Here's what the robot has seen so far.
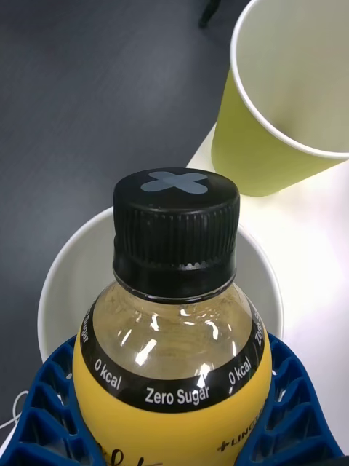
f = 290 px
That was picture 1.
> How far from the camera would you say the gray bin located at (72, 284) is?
27.1 cm
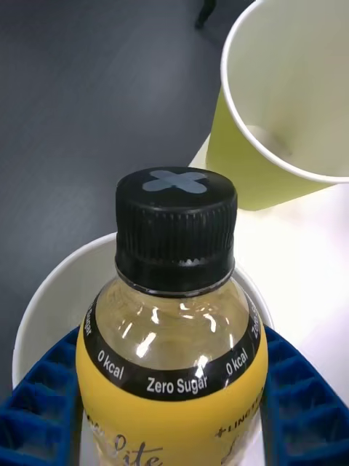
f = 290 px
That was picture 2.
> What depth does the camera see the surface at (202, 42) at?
134.6 cm
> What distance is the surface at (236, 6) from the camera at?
137.1 cm
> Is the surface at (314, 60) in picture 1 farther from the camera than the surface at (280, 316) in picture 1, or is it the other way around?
The surface at (314, 60) in picture 1
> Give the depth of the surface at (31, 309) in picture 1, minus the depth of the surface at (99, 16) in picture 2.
-17.8 cm
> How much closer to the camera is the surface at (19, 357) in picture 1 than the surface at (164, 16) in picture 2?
21.0 cm
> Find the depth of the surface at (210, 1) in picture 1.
130.9 cm
